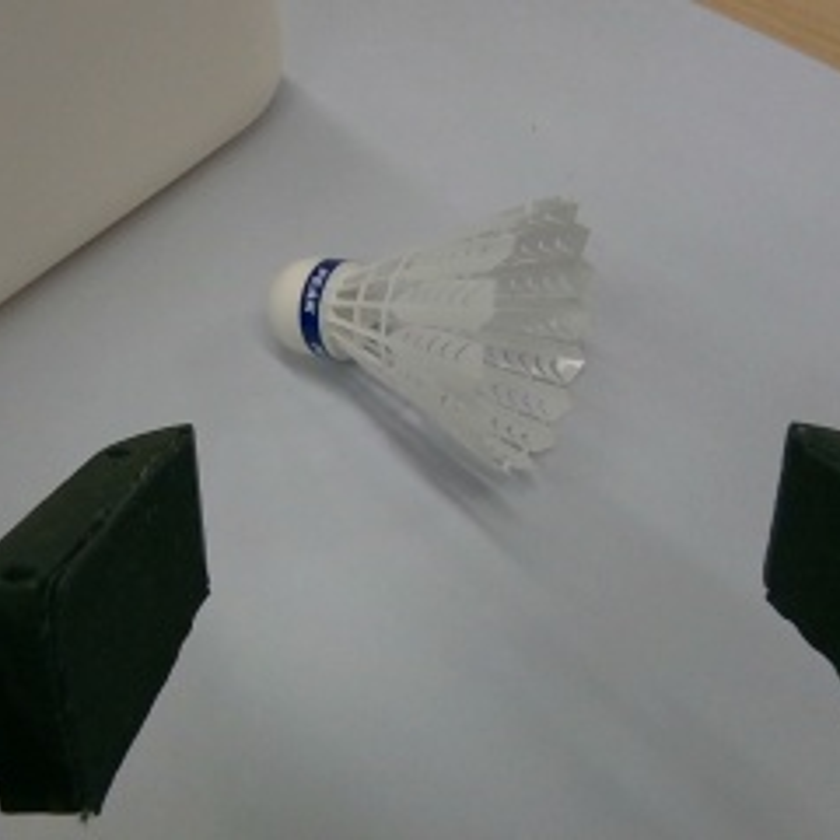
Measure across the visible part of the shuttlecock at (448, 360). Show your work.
Physical size ≈ 5.2 cm
Edges: (421, 249), (472, 452)
Size in pixels = sqrt((472 - 421)^2 + (452 - 249)^2) = 209 px
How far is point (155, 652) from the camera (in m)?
0.084
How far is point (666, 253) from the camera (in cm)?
22.1
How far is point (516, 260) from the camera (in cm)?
17.1
